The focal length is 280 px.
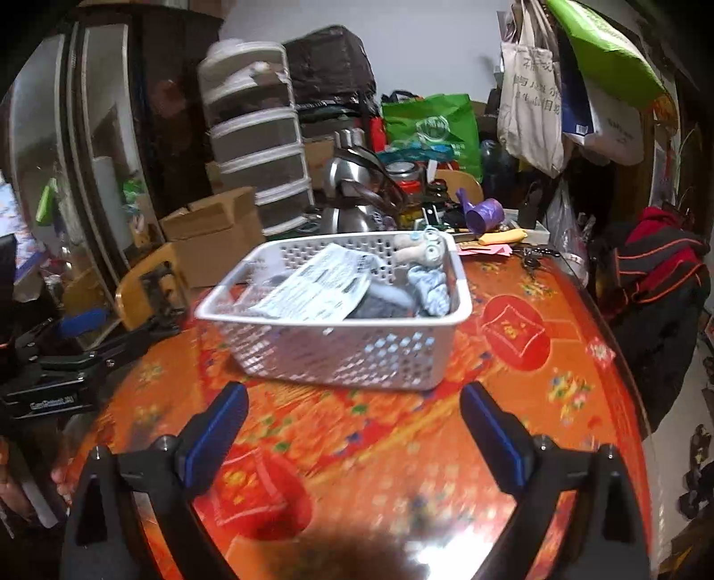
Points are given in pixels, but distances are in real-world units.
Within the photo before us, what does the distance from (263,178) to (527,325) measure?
636 millimetres

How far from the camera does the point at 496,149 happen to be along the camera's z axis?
0.874 m

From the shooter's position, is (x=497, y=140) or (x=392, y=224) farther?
(x=497, y=140)

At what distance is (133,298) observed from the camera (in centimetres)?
52.6

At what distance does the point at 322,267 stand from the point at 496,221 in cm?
44.7

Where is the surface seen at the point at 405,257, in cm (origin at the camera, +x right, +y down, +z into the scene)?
(6.4, -6.0, 32.8)

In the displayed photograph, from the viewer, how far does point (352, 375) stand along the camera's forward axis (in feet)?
0.966

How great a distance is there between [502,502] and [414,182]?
1.994ft

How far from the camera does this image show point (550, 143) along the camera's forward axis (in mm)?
495

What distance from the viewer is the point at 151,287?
430 millimetres

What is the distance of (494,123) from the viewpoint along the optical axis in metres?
0.850

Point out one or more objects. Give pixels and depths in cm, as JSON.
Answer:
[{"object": "printed plastic packet", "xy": [322, 281], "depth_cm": 33.3}, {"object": "white perforated basket", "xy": [357, 353], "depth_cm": 26.7}, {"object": "purple cup", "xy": [483, 213], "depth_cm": 54.2}, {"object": "small plush toy", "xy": [421, 250], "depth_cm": 31.8}]

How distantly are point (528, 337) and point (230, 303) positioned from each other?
0.429 meters

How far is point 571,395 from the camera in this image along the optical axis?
0.821ft

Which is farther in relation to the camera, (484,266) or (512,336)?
(484,266)

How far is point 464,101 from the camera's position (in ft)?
2.557

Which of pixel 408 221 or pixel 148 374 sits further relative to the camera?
pixel 408 221

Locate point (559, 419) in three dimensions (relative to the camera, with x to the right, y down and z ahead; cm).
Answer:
(24.0, 13.1, 23.2)
